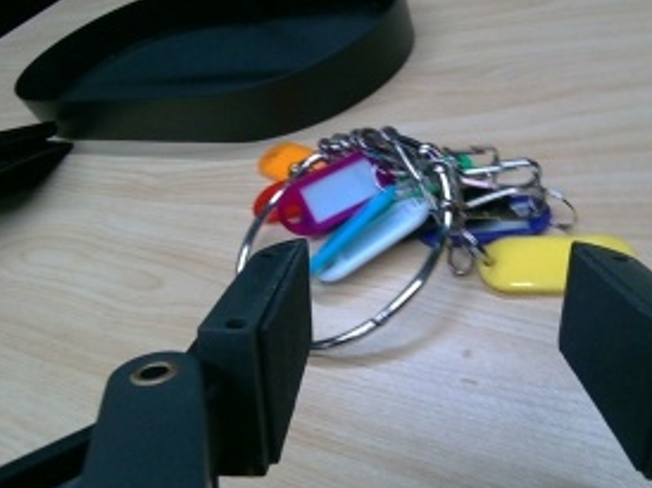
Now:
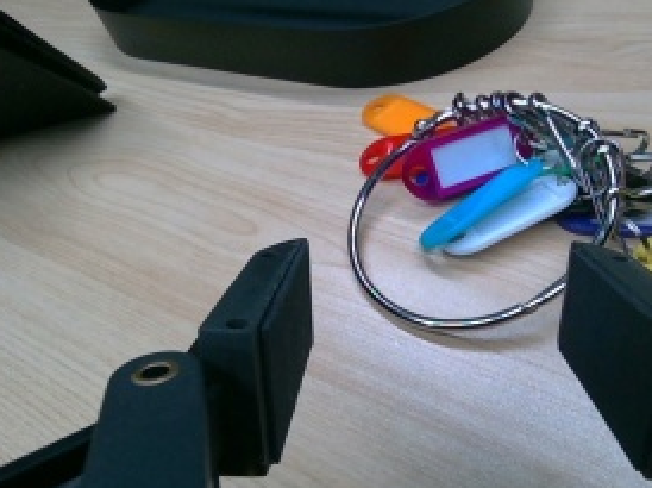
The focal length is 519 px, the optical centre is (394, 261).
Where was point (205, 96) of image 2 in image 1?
[124, 166]
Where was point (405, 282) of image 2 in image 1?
hidden
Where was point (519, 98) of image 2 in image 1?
[374, 133]
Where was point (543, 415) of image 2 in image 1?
[397, 416]
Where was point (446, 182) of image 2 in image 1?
[320, 216]
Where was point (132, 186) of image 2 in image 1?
[53, 259]
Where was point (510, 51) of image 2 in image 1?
[392, 88]
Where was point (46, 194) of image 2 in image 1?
out of view
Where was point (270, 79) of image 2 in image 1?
[181, 143]
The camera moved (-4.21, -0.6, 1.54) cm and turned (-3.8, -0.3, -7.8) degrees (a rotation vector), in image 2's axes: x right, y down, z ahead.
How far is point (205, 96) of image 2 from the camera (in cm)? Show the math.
Match in image 1: (124, 166)
Lens distortion: small
Corrected for the turn = (124, 166) rotated by (3.8, 0.3, 7.8) degrees = (141, 94)
Disparity in x = 141 - 205 = -64 px
Pixels from centre = 141 - 394 = -253 px
Depth = (focal length * move right - pixels from centre * move ahead) / disparity = (519 * (-4.21) - (-253) * 1.54) / (-64) = (-2184.99 - (-389.62)) / (-64) = -1795.37 / (-64) = 28.1 cm
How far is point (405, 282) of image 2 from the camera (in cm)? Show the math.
Match in image 1: hidden, so can't triangulate
Depth ≈ 17.0 cm
